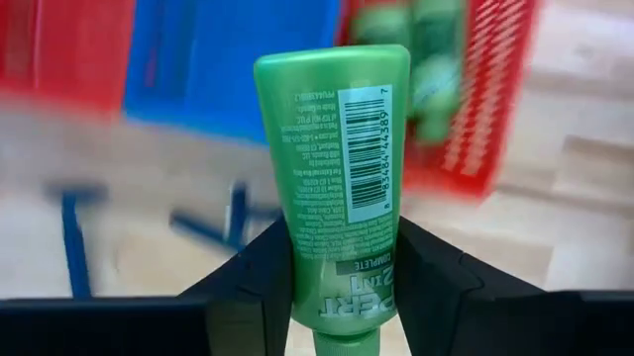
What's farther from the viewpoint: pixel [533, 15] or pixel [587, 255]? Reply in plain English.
Pixel [587, 255] is further.
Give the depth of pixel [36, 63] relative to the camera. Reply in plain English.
It's 22.9 centimetres away.
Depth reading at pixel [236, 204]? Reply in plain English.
It's roughly 23.9 centimetres from the lens.
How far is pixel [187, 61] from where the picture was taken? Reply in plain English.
22.8 centimetres or so.
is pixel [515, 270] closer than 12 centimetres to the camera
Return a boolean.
false
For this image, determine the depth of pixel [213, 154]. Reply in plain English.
Around 24.3 centimetres.
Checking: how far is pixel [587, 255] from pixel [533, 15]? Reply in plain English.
Best guess: 19.5 centimetres.
